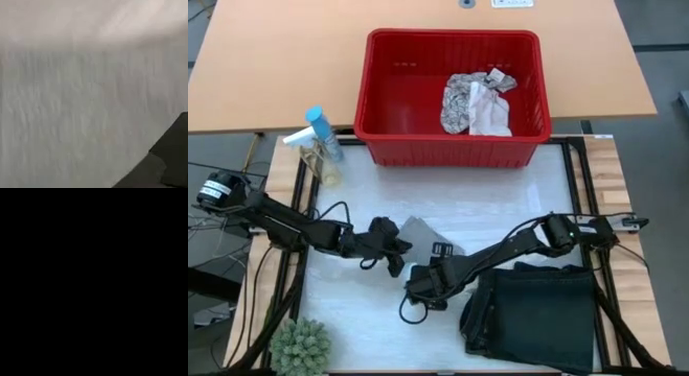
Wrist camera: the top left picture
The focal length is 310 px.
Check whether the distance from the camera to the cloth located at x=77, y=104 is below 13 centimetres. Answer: No.
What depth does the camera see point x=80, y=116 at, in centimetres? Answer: I'd say 19.7 centimetres.
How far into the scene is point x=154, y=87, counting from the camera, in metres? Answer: 0.214 metres or so.
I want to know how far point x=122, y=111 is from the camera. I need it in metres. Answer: Point x=122, y=111 sits about 0.203 metres away.
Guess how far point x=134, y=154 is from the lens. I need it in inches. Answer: It's roughly 7.5 inches from the lens.
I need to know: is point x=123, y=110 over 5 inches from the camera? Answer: Yes.
